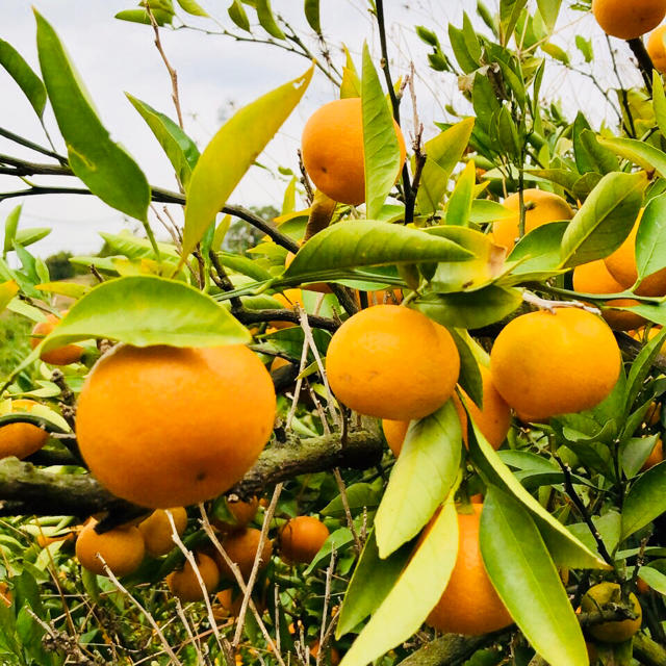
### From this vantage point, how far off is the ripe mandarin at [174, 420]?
about 12.6 inches

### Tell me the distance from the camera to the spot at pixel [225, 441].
about 12.9 inches

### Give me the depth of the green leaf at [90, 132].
about 13.0 inches

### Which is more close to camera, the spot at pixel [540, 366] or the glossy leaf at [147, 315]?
the glossy leaf at [147, 315]

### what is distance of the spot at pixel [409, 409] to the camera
about 14.7 inches

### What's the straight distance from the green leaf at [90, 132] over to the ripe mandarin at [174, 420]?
about 3.9 inches

